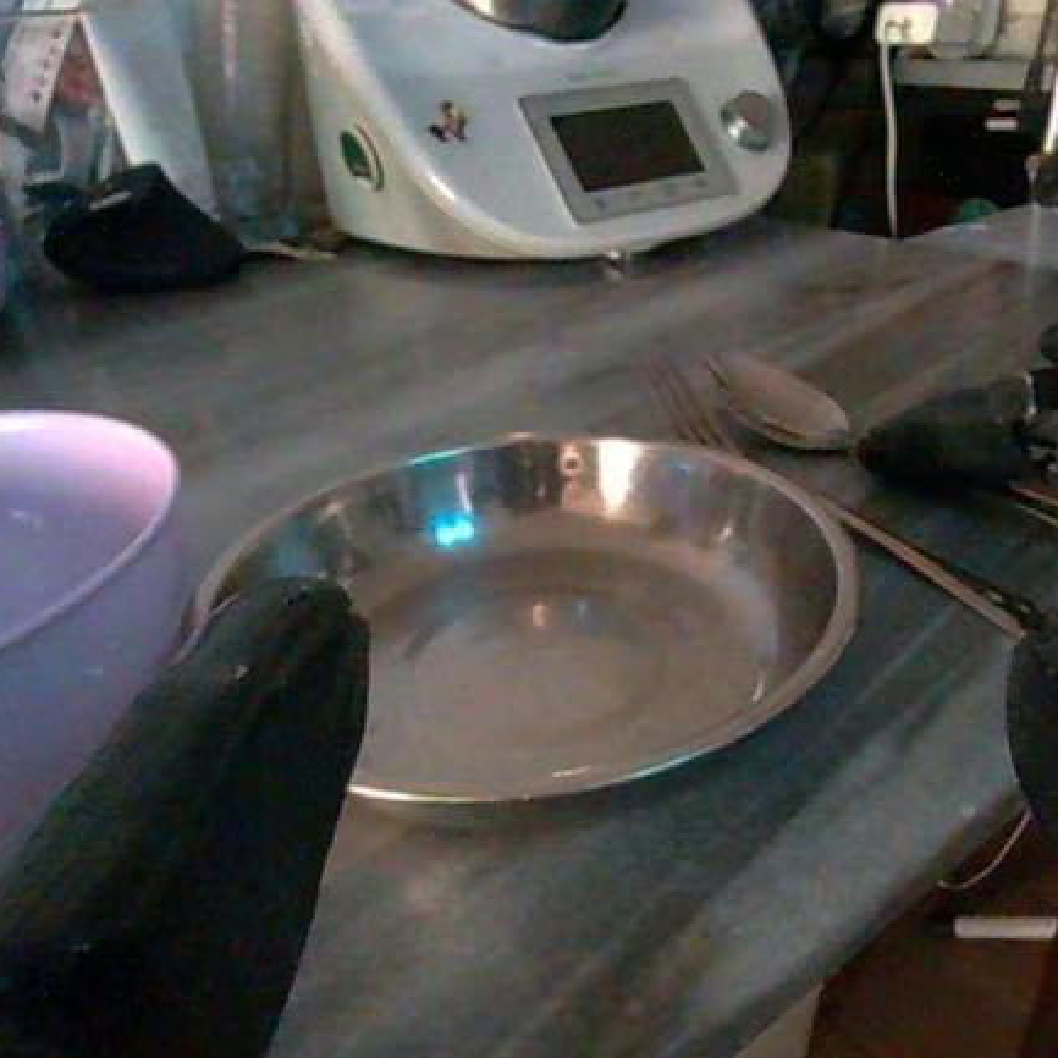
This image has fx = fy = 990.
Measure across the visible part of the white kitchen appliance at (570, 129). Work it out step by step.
Actual size: about 29.4 cm
Endpoints: (313, 129), (788, 129)
Apparent size = 788 - 313 = 475 px
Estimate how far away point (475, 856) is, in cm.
20.4
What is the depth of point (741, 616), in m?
0.262
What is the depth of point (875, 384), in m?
0.413
